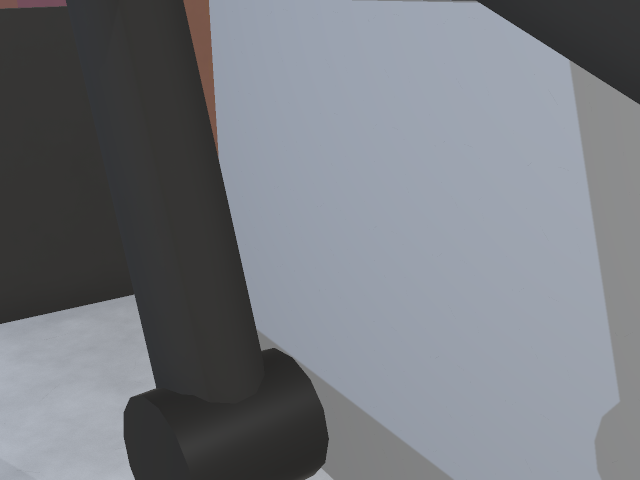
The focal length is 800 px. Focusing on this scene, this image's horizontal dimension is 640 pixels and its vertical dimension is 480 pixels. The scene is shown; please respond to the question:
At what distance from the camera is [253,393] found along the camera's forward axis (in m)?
0.36

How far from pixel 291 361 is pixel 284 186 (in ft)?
1.31

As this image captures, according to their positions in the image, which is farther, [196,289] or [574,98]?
[574,98]

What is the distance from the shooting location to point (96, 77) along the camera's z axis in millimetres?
342

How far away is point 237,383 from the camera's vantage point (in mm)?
351

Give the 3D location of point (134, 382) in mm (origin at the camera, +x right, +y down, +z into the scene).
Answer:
(-154, 118, 665)

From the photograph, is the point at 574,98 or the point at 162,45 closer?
the point at 162,45

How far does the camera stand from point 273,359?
379mm

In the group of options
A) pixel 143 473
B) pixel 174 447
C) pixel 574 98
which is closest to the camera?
pixel 174 447

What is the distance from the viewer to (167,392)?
35.1 centimetres

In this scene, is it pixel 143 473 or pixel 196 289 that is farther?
pixel 143 473

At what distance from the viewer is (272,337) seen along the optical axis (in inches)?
33.37

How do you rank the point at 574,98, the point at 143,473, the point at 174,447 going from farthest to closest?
the point at 574,98 > the point at 143,473 > the point at 174,447

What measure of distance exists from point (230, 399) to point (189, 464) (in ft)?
0.11

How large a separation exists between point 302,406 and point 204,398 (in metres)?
0.05

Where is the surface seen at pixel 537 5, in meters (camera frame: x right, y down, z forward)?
(0.041, -0.045, 0.152)

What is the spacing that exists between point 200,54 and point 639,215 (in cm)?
267.0

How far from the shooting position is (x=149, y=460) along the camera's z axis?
0.36 meters

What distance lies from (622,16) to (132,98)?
24.1 cm

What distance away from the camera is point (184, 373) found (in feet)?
1.14

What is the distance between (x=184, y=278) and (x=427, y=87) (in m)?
0.28

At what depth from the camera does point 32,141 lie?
0.76 metres

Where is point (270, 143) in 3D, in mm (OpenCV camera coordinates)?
(-48, -93, 771)
